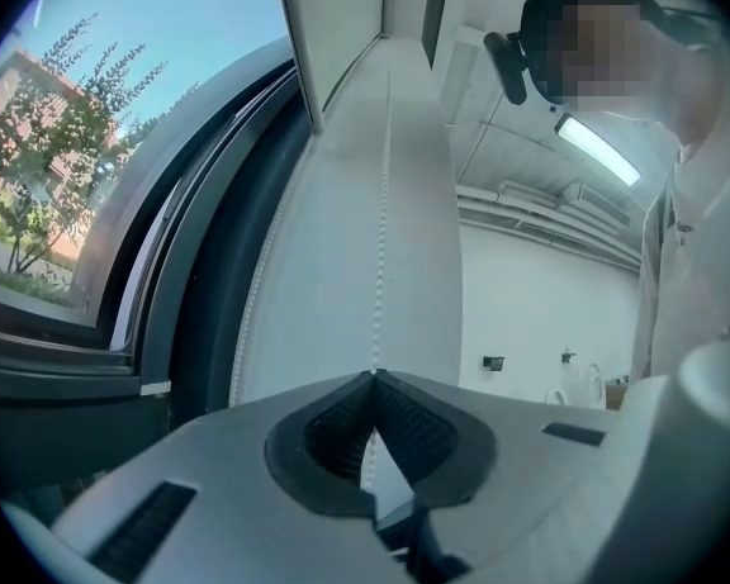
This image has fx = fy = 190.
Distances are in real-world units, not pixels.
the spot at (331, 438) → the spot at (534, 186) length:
2.59 meters.
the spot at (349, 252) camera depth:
0.20 meters.
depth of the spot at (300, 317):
0.18 meters.
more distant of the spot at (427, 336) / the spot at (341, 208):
The spot at (341, 208).
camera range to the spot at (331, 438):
0.07 meters.
